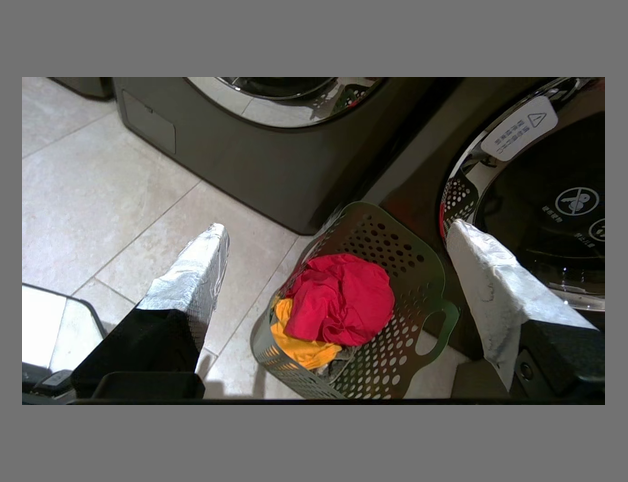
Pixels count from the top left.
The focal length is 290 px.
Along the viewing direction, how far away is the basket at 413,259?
Somewhere near 695 mm.
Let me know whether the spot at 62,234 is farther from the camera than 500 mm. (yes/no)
Yes.
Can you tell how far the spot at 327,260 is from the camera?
784 mm, roughly.
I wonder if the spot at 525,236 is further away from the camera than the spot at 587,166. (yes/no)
Yes.
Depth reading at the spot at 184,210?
About 807 mm from the camera.
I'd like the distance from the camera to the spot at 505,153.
About 461 mm.
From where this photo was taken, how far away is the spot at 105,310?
It's 634 mm away.
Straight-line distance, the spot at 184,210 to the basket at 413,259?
About 610 mm, straight-line.
